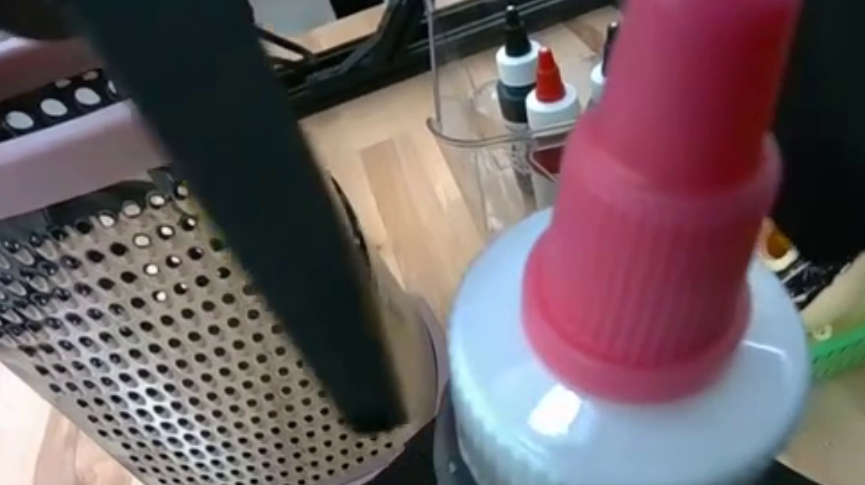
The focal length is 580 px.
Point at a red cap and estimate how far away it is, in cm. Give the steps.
Location: (636, 296)
Endpoints: (566, 152), (772, 197)
Span in pixels = sqrt((772 - 566)**2 + (197 - 152)**2) = 211 px
Real span ~ 1.7 cm
Depth = focal length * real span / span in pixels = 580 * 1.7 / 211 = 4.7 cm
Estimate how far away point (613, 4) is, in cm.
54.6
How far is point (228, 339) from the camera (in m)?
0.195
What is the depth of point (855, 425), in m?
0.262
